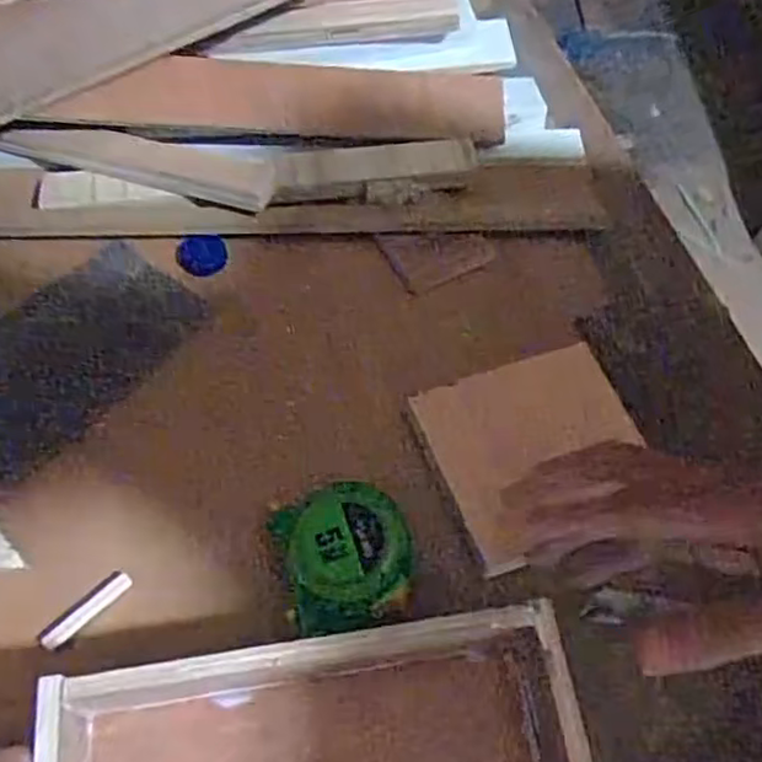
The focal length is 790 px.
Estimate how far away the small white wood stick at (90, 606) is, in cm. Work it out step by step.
Edge pixels: (42, 648), (128, 574)
True size: about 5.7 cm
Size in pixels = sqrt((128 - 42)^2 + (648 - 574)^2) = 113 px
Depth = focal length * true size / size in pixels = 790 * 5.7 / 113 = 39.8 cm
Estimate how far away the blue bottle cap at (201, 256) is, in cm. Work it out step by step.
Edge pixels: (175, 256), (228, 256)
True size: about 3.6 cm
Size in pixels = 228 - 175 = 53 px
Depth = focal length * true size / size in pixels = 790 * 3.6 / 53 = 53.7 cm
